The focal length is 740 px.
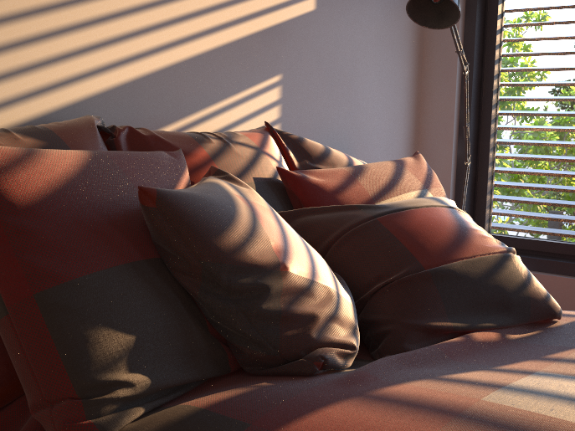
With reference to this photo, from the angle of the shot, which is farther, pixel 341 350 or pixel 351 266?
pixel 351 266

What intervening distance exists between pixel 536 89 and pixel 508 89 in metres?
0.14

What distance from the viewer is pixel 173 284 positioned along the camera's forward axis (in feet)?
4.90

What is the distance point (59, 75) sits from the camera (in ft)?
6.80

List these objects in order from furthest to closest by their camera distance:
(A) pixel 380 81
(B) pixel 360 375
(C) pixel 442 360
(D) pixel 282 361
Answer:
1. (A) pixel 380 81
2. (C) pixel 442 360
3. (D) pixel 282 361
4. (B) pixel 360 375

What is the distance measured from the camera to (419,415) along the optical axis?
120 centimetres

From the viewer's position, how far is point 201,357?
1463mm

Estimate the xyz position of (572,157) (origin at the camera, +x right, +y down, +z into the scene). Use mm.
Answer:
(1315, -266, 3343)

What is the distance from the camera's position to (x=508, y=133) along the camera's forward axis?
3533 mm

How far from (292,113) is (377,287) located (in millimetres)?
1228

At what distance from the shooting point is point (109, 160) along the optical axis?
161cm

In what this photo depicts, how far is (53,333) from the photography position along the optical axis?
1296 millimetres

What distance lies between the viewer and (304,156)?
2.50m

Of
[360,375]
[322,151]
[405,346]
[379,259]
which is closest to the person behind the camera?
[360,375]

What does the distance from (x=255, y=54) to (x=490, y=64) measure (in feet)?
4.56

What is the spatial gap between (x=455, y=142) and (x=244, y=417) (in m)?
2.56

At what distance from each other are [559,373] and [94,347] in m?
0.90

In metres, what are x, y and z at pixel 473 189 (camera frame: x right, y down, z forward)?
(0.92, -0.13, 3.62)

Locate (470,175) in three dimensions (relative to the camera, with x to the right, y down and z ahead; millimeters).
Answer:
(898, -197, 3581)

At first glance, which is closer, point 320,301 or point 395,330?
point 320,301

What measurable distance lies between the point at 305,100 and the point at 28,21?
1.20 meters

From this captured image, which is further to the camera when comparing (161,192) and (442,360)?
(442,360)

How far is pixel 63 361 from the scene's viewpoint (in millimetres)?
1286
